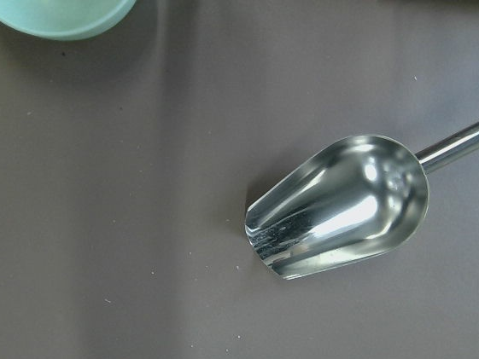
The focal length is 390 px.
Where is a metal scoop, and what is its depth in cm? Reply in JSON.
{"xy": [353, 202], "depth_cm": 32.4}
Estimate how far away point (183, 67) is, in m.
0.34
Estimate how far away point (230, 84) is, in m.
0.34
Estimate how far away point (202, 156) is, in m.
0.34
